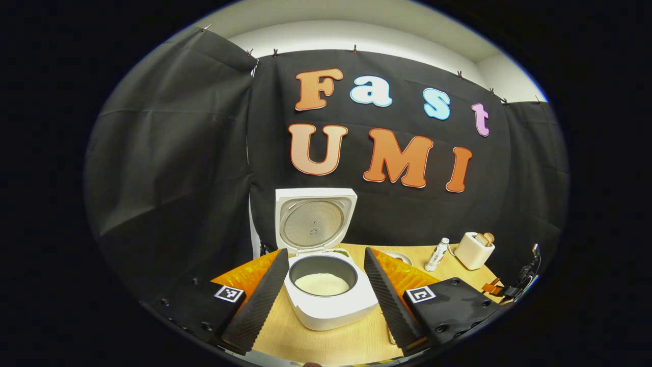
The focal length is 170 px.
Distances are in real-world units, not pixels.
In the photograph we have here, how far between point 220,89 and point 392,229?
1.255 m

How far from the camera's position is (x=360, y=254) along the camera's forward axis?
2.418 ft

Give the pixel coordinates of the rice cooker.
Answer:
(328, 295)

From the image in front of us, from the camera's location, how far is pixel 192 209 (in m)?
0.491

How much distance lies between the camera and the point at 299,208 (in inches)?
15.11

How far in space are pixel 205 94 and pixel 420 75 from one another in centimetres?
115.3

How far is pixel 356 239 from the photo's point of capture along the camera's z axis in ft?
2.895

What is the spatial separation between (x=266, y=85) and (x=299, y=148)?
0.507m

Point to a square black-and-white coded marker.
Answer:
(229, 293)

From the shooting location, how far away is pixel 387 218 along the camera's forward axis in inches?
32.69

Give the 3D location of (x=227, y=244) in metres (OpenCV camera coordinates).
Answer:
(-0.521, 0.364, 0.693)

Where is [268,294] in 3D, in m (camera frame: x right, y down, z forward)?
(-0.041, 0.090, 0.086)

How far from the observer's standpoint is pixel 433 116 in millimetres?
677

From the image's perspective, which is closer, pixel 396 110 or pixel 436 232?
pixel 396 110

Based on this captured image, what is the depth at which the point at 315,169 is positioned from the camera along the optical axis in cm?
82.3

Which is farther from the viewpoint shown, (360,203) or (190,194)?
(360,203)

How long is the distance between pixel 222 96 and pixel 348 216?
0.845 metres

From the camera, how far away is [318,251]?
483mm

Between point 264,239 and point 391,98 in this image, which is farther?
point 264,239
